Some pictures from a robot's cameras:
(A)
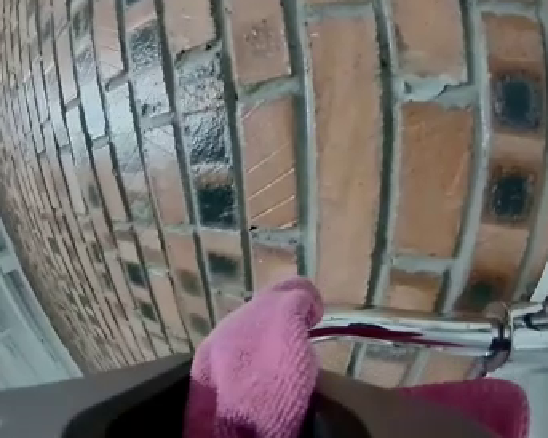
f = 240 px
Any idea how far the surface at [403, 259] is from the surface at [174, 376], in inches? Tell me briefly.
Close to 6.9 in.
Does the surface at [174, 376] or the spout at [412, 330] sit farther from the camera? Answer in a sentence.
It would be the spout at [412, 330].
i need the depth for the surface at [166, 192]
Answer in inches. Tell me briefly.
About 9.7 in from the camera.
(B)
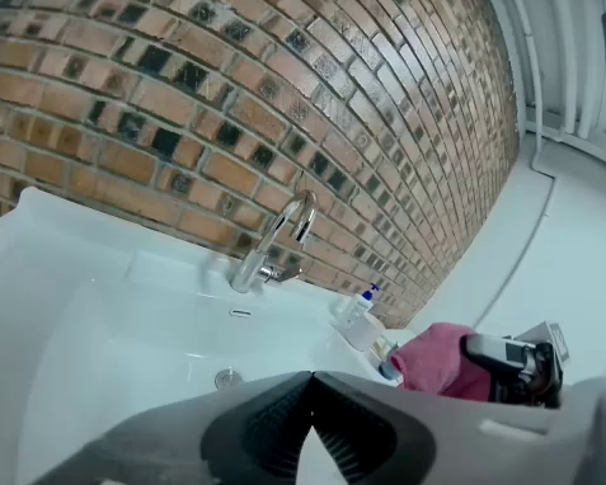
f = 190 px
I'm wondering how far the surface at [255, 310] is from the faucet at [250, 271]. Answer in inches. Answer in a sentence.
I'd say 3.5 in.
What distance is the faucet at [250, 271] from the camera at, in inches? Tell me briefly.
Estimated at 16.0 in.
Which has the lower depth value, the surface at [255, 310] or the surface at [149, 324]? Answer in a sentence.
That would be the surface at [149, 324].
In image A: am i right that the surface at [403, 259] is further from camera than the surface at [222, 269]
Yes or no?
no
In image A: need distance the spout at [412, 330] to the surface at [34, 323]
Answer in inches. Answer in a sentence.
It's about 67.1 in.
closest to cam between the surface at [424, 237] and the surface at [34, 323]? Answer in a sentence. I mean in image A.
I'd say the surface at [424, 237].
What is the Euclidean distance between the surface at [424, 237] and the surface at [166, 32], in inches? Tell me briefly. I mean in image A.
Around 10.9 in.
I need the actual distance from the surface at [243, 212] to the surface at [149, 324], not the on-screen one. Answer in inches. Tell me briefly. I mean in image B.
Around 11.6 in, point to point.
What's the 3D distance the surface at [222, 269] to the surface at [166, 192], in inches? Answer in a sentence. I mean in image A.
My estimate is 4.1 in.
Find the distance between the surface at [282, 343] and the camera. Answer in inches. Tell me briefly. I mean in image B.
Around 15.4 in.
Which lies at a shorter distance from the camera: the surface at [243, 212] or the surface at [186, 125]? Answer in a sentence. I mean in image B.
The surface at [186, 125] is closer.
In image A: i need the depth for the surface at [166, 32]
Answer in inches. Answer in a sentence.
Its depth is about 7.1 in.
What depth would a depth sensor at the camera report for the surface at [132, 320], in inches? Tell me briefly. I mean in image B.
8.9 in or so.
